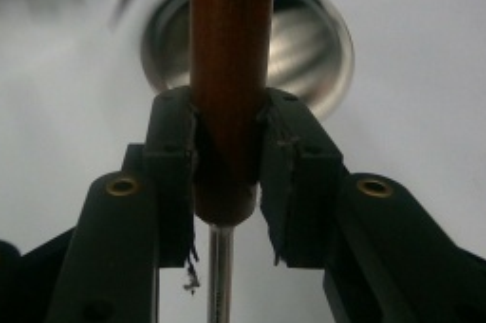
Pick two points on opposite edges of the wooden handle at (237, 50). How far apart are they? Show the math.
True size ≈ 1.6 cm
Endpoints: (193, 49), (267, 51)
Size in the image = √((267 - 193)² + (51 - 49)²) = 74 px
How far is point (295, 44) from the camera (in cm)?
28.7
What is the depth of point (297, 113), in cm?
9.0
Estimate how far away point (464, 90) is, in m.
0.27
